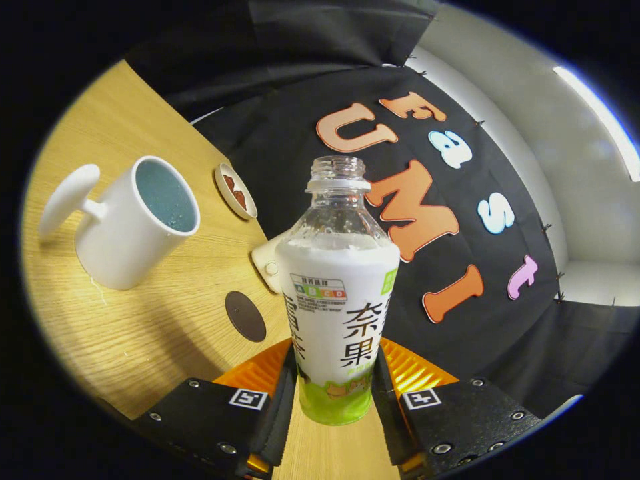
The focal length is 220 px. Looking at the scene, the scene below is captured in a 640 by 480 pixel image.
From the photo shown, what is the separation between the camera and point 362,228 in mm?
88

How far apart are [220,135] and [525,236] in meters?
1.574

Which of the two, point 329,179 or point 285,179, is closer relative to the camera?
point 329,179

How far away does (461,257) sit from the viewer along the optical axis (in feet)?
2.303

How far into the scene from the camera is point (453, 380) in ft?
0.223

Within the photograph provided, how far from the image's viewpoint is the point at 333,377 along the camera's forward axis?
0.094 meters

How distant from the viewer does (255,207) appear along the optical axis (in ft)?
2.506

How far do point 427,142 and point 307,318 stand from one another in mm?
1012

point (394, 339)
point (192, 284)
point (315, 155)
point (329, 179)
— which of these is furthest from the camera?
point (315, 155)

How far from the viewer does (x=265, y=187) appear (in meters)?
0.775

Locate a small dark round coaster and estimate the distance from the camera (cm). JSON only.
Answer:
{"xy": [245, 316], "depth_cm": 30.2}

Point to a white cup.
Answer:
[135, 220]

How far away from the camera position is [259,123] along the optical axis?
2.691 ft

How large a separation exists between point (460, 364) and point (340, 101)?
1.466 meters

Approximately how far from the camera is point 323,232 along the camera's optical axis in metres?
0.086

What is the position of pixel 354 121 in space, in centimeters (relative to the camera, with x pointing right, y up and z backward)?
(13.8, 59.7, -81.9)

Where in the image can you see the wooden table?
[132, 347]

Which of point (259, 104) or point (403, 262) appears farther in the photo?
point (259, 104)

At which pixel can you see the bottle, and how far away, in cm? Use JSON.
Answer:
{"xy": [339, 293], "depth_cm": 8.0}

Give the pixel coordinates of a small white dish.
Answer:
(236, 191)

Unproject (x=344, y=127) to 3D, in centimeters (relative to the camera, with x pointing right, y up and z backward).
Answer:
(9.3, 54.9, -81.2)

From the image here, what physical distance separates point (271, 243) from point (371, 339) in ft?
1.373
